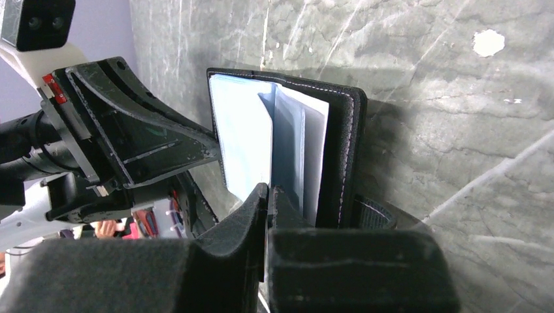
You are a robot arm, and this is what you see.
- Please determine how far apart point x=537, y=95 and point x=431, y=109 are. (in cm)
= 2.7
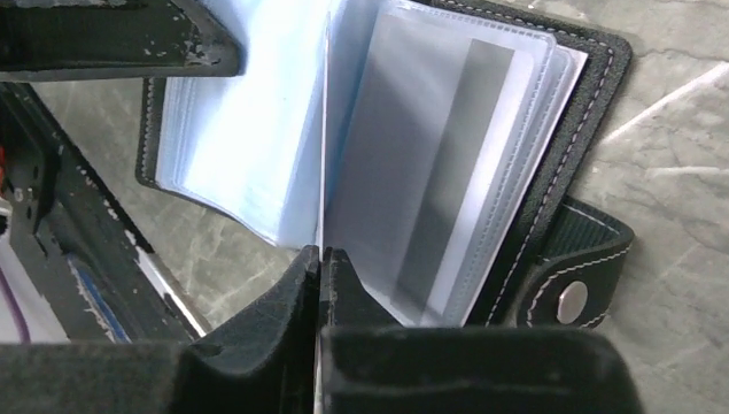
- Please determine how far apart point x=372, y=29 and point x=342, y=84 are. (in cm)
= 1.9
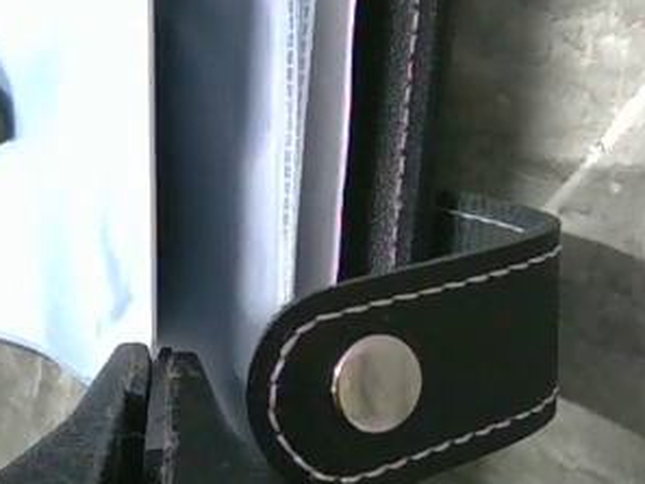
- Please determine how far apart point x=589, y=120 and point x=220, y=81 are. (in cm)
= 5.4
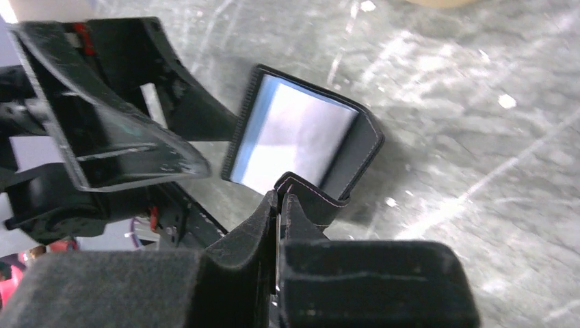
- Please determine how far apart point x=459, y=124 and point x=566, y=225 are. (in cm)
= 7.6
